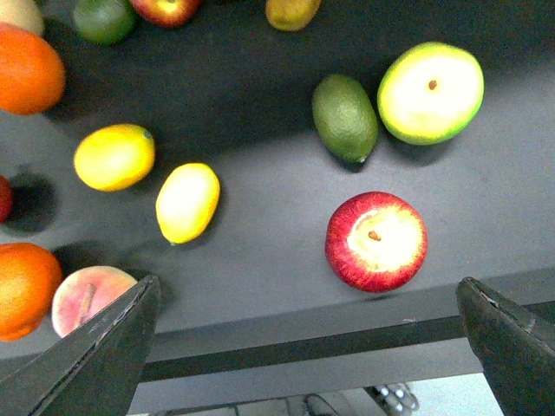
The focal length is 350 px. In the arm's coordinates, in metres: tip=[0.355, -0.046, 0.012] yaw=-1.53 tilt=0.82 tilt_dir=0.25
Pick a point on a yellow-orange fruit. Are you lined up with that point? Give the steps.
Yellow-orange fruit: pixel (114, 156)
Spot straight below the gripper: (337, 303)
Offset right in the image ~ -0.217 m
Offset up in the image ~ 0.141 m
Image right, in the arm's axes = (cos(yaw), sin(yaw)) = (cos(-1.53), sin(-1.53)) = (0.041, -0.999)
Image up, in the arm's axes = (-sin(yaw), cos(yaw)) = (0.999, 0.041)
Move = offset right * image right + offset up * image up = -0.217 * (0.041, -0.999) + 0.141 * (0.999, 0.041) = (0.132, 0.223) m
Goal = tip + move = (0.355, -0.046) + (0.132, 0.223) = (0.487, 0.177) m
Distance to move = sqrt(0.132**2 + 0.223**2) = 0.259 m
Lined up (within 0.02 m)? 0.259 >= 0.02, so no
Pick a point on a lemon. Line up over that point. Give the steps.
Lemon: pixel (186, 201)
Spot straight below the gripper: (337, 303)
Offset right in the image ~ -0.136 m
Offset up in the image ~ 0.092 m
Image right, in the arm's axes = (cos(yaw), sin(yaw)) = (cos(-1.53), sin(-1.53)) = (0.041, -0.999)
Image up, in the arm's axes = (-sin(yaw), cos(yaw)) = (0.999, 0.041)
Move = offset right * image right + offset up * image up = -0.136 * (0.041, -0.999) + 0.092 * (0.999, 0.041) = (0.086, 0.140) m
Goal = tip + move = (0.355, -0.046) + (0.086, 0.140) = (0.441, 0.094) m
Distance to move = sqrt(0.086**2 + 0.140**2) = 0.164 m
Lined up before the move (within 0.02 m)? 0.164 >= 0.02, so no
